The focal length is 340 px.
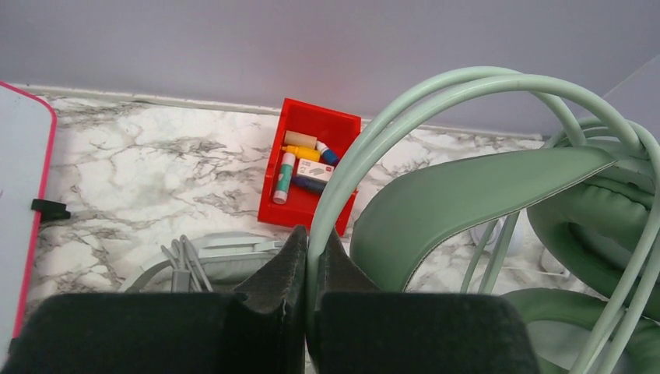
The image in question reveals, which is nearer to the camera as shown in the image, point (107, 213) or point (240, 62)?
point (107, 213)

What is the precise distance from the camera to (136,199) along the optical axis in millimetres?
453

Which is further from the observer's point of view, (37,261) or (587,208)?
(37,261)

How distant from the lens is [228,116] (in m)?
0.556

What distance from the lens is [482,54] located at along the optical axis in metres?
0.529

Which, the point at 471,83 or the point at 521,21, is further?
the point at 521,21

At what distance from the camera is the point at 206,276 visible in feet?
1.127

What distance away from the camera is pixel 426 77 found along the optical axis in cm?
56.1

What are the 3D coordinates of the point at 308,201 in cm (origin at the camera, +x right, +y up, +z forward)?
(-3.7, -1.6, 51.1)

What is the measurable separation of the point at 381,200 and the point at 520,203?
4.9 cm

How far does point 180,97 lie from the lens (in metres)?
0.552

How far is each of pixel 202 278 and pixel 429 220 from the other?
0.946 feet

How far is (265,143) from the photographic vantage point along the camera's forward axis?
549 mm

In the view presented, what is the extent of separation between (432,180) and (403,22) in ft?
1.356

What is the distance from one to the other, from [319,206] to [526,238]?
1.926ft

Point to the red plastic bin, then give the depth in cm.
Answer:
(321, 118), 51.8 cm

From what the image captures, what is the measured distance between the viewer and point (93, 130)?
1.595 ft

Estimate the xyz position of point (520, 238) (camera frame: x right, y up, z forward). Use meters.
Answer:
(0.322, -0.081, 0.577)

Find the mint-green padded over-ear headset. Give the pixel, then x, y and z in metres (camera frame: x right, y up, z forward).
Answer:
(467,199), at (0.048, -0.003, 0.121)
